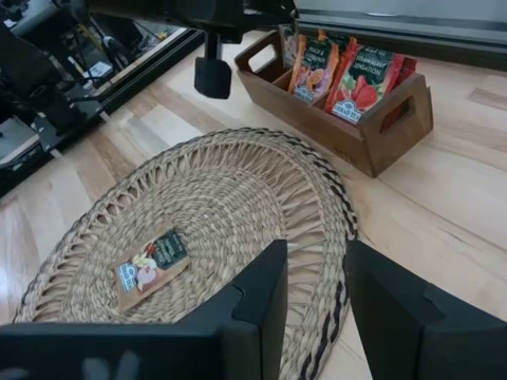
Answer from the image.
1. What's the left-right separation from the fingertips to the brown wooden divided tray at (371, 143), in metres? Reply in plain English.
The sideways correction needed to align the end effector with the brown wooden divided tray at (371, 143) is 0.06m right.
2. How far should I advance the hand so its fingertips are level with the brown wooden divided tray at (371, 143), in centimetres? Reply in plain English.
The axial distance from the jaws to the brown wooden divided tray at (371, 143) is 18cm.
